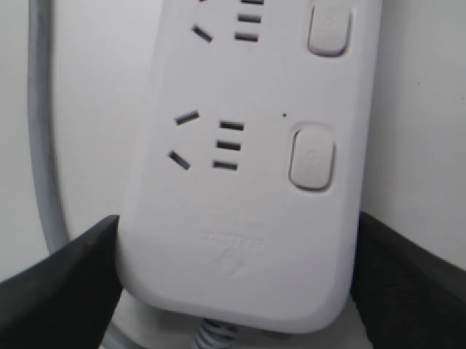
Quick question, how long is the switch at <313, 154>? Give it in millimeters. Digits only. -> 19
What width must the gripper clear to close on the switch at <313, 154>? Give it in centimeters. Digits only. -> 1.2
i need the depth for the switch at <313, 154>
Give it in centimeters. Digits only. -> 10.4
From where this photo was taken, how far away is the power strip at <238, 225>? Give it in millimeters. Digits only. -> 102
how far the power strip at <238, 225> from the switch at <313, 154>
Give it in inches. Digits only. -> 1.2
